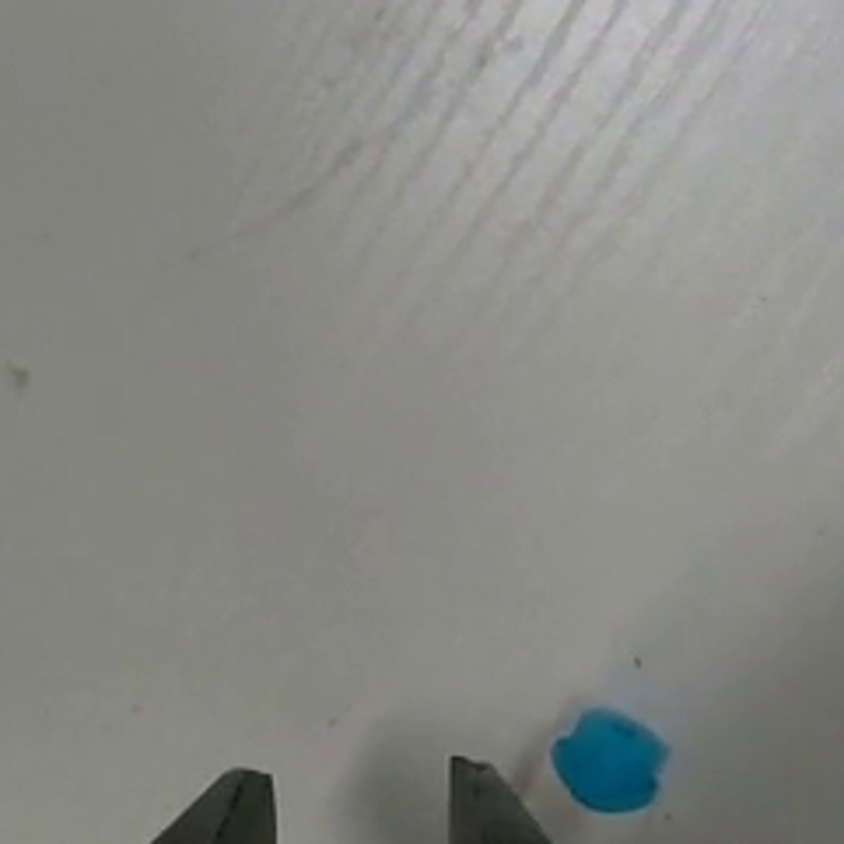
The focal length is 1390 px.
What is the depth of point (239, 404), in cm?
16.5
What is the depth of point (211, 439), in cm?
16.8
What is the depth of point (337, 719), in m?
0.173
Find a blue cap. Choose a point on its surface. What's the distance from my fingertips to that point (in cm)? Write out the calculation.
Where the fingertips would meet: at (361, 795), depth ≈ 14.9 cm
Blue cap: at (607, 761), depth ≈ 16.2 cm
Forward = object depth − fingertip depth = 16.2 − 14.9 = 1.3 cm
Right of the fingertips ≈ 2.8 cm
Down from the fingertips ≈ -0.2 cm
Distance = √(forward² + right² + down²) = √(1.3² + 2.8² + (-0.2)²) = 3.1 cm
